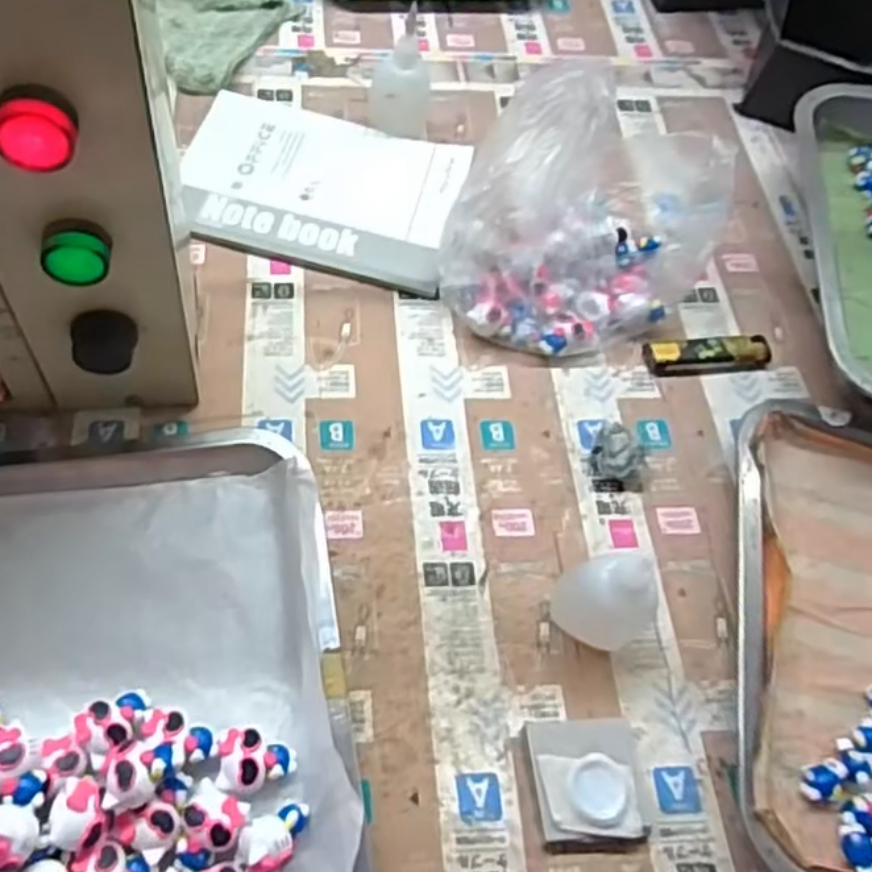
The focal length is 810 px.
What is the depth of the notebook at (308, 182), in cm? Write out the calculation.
Edge pixels: (181, 158), (446, 225)
Real size ≈ 19.4 cm
Apparent size = √((446 - 181)² + (225 - 158)²) = 273 px
Depth = focal length × real size / apparent size = 810 × 19.4 / 273 = 57.6 cm
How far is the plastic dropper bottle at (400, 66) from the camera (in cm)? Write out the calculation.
Edge pixels: (414, 3), (404, 138)
Real size ≈ 9.7 cm
Apparent size = √((414 - 404)² + (138 - 3)²) = 135 px
Depth = focal length × real size / apparent size = 810 × 9.7 / 135 = 58.2 cm
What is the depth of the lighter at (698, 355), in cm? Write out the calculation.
Edge pixels: (643, 360), (771, 352)
Real size ≈ 8.3 cm
Apparent size = √((771 - 643)² + (360 - 352)²) = 128 px
Depth = focal length × real size / apparent size = 810 × 8.3 / 128 = 52.5 cm
